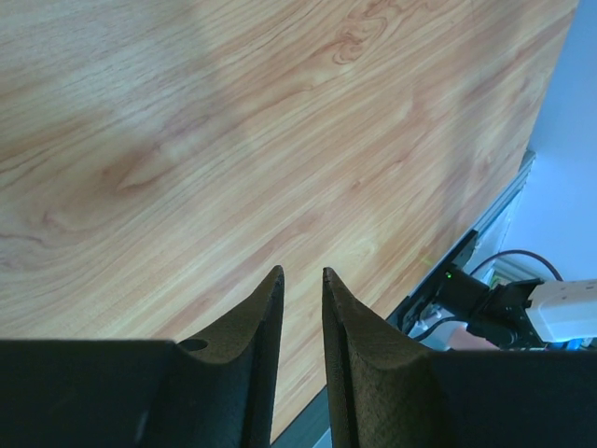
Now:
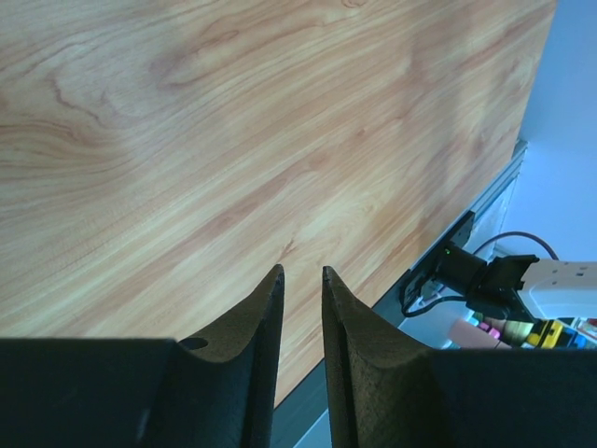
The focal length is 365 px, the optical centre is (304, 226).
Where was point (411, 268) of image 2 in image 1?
[410, 294]
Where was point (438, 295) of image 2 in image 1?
[439, 315]
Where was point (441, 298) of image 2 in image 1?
[442, 319]
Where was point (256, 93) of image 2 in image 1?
[235, 173]
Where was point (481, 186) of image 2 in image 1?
[486, 204]
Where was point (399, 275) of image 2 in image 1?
[398, 303]
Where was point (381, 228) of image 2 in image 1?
[378, 267]
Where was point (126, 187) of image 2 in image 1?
[86, 297]
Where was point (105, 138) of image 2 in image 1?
[56, 256]
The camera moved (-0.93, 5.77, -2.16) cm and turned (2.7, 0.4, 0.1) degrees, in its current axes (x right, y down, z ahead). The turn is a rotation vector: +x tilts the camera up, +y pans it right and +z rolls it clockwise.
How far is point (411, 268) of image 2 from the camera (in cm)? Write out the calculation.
Match in image 1: (410, 294)
Lens distortion: small
Without the rotation = (410, 294) rotated by (-2.7, -0.4, -0.1) degrees = (408, 312)
Shift in y = 312 − 268 = 44 px
Pixels from centre = 312 − 226 = 86 px
Depth = (focal length × move down − pixels from centre × move ahead) / shift = (365 × 5.77 − 86 × (-2.16)) / 44 = (2106.05 − (-185.76)) / 44 = 2291.81 / 44 = 52.1 cm
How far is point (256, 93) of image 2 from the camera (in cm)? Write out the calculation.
Match in image 1: (235, 173)
Lens distortion: small
Without the rotation = (235, 173) rotated by (-2.7, -0.4, -0.1) degrees = (233, 191)
Shift in y = 191 − 93 = 98 px
Pixels from centre = 191 − 226 = -35 px
Depth = (focal length × move down − pixels from centre × move ahead) / shift = (365 × 5.77 − (-35) × (-2.16)) / 98 = (2106.05 − 75.6) / 98 = 2030.45 / 98 = 20.7 cm
